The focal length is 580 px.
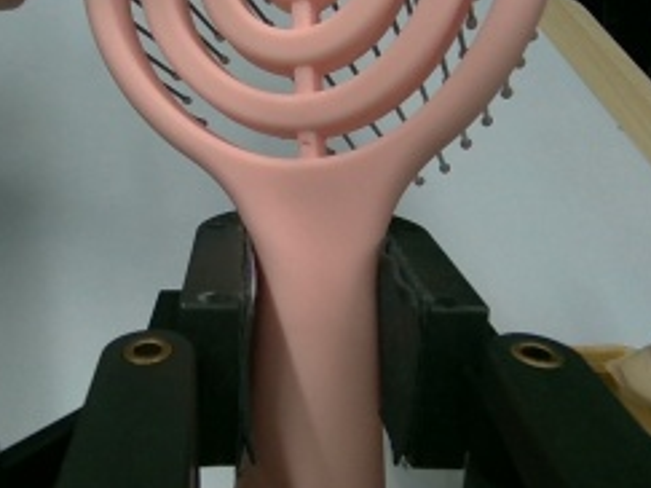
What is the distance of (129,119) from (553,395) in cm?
35.1

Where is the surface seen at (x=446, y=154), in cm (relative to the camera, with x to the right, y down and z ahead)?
(8.0, -6.1, 40.5)

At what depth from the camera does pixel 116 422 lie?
0.056 meters

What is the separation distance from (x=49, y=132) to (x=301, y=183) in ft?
1.032

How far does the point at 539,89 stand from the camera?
0.467 meters

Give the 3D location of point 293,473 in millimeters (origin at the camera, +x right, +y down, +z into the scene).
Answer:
(-5, 32, 84)

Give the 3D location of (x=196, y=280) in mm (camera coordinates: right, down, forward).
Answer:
(-17, 5, 77)

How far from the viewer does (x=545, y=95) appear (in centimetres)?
46.3

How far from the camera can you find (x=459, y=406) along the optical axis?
76mm

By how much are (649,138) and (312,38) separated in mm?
446

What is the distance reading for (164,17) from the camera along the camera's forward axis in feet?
0.295

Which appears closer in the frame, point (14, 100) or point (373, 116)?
point (373, 116)

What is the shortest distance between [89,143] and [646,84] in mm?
446

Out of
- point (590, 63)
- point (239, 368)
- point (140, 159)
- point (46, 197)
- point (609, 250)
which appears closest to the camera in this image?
point (239, 368)

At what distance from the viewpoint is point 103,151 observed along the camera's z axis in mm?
347

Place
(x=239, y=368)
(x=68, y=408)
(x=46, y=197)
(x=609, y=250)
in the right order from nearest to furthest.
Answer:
(x=239, y=368)
(x=68, y=408)
(x=46, y=197)
(x=609, y=250)

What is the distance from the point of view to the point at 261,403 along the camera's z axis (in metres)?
0.087

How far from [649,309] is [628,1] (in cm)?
117.4

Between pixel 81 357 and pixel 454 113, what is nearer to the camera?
pixel 454 113

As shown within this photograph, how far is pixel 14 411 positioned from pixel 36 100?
205 millimetres

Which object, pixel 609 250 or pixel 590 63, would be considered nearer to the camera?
pixel 609 250

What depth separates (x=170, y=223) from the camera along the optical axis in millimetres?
329

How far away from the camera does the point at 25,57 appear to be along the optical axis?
376 millimetres
